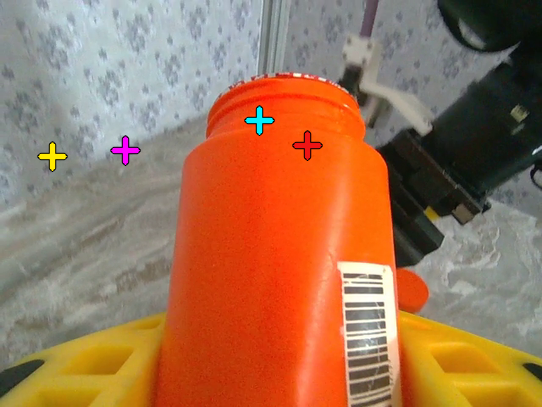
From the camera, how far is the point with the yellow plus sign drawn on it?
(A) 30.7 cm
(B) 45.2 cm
B
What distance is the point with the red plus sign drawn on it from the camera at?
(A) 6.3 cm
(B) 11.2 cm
A
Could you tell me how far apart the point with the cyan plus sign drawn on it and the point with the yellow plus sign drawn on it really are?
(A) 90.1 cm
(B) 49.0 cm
B
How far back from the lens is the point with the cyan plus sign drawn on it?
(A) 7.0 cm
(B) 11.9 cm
A
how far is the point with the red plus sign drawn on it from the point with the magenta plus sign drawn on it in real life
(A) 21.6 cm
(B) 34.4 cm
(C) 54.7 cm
C
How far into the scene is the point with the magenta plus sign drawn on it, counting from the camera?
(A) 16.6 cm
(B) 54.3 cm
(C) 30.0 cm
B
